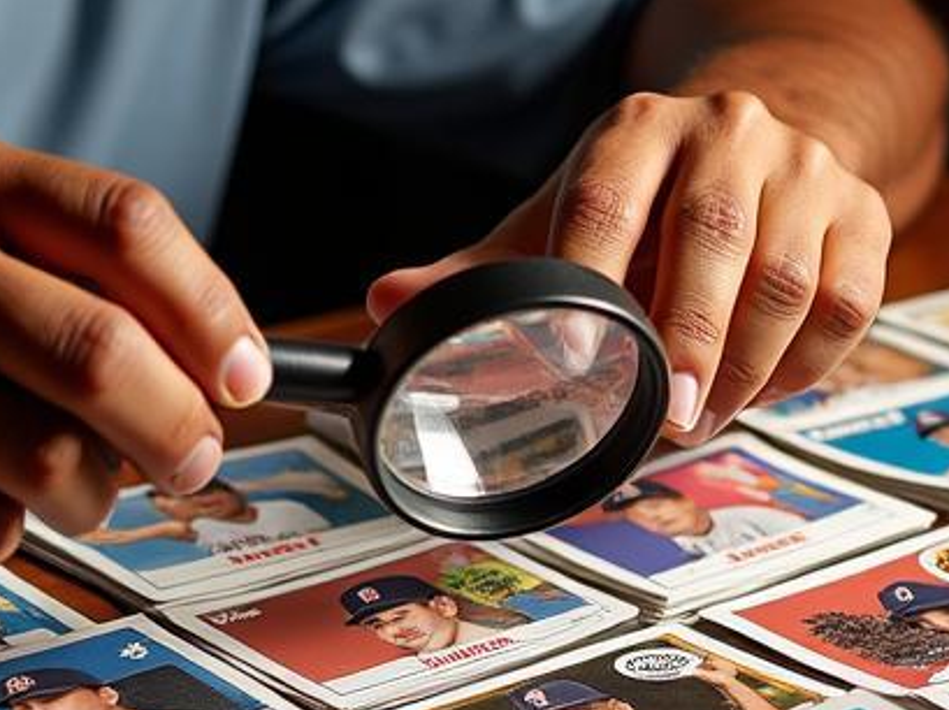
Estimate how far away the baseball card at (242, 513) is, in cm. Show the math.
Endpoints: (23, 546), (413, 534)
Physical span ~ 15.0 cm
Span in pixels = sqrt((413 - 23)**2 + (546 - 534)**2) = 390 px
Focal length ~ 2950 px
Depth = focal length * physical span / span in pixels = 2950 * 15.0 / 390 = 113.5 cm
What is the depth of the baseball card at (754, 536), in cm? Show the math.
Endpoints: (522, 548), (934, 515)
Physical span ~ 15.8 cm
Span in pixels = sqrt((934 - 522)**2 + (548 - 515)**2) = 413 px
Depth = focal length * physical span / span in pixels = 2950 * 15.8 / 413 = 112.9 cm
